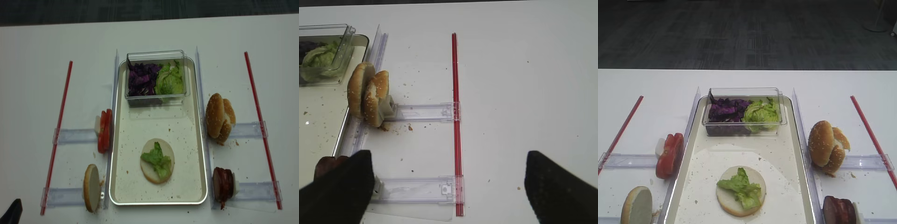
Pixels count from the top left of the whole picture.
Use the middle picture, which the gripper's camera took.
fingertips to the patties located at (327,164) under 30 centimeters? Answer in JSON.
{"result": true}
